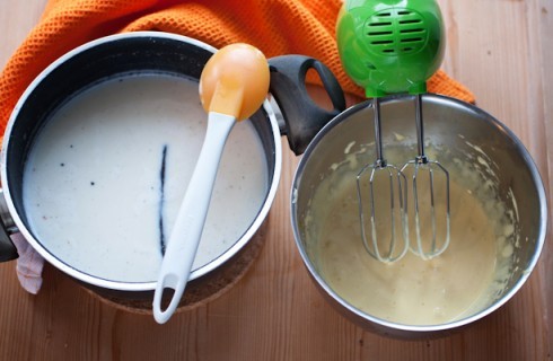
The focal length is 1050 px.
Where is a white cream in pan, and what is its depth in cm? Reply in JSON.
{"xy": [134, 176], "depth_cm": 86.7}
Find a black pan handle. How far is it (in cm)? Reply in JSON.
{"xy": [300, 99], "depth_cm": 83.0}
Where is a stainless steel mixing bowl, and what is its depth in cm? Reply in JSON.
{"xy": [458, 142], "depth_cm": 90.2}
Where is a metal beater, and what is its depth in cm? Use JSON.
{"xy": [394, 201], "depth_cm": 92.4}
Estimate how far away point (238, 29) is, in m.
0.92
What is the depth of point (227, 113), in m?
0.80
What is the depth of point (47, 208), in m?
0.86
